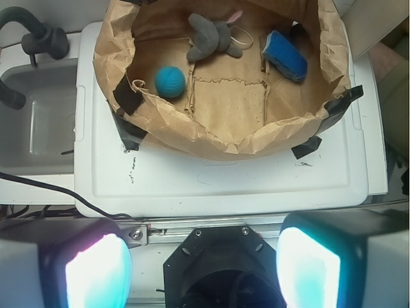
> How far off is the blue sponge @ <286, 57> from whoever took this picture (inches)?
Its depth is about 10.6 in.
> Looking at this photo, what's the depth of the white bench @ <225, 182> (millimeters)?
290 mm.
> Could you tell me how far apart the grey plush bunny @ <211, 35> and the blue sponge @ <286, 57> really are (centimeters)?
Close to 10.1 cm.
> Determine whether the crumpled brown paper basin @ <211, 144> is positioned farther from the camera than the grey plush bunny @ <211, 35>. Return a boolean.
false
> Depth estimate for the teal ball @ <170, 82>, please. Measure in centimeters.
27.2 cm or so.
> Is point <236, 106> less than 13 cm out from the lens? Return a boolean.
false
